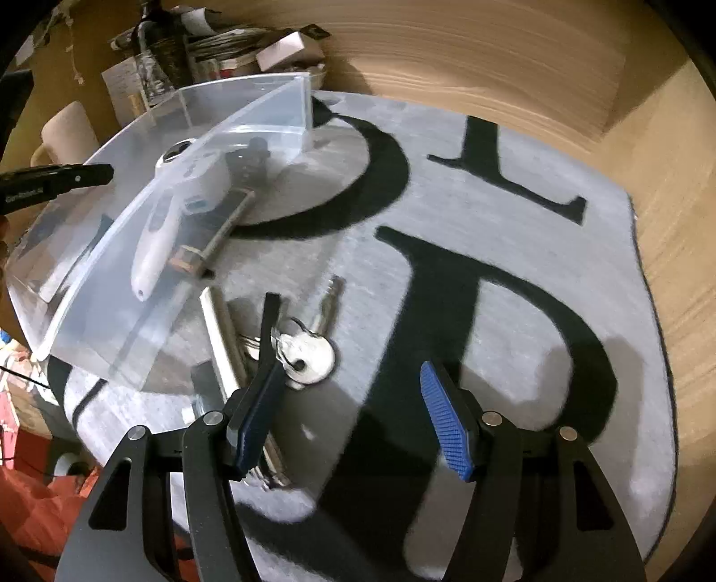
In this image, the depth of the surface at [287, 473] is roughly 10.1 centimetres.
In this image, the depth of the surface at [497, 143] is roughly 24.5 centimetres.
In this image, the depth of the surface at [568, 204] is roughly 19.9 centimetres.
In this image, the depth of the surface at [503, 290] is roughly 15.0 centimetres.
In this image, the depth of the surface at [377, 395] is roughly 12.1 centimetres.
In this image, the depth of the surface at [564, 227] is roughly 18.4 centimetres.
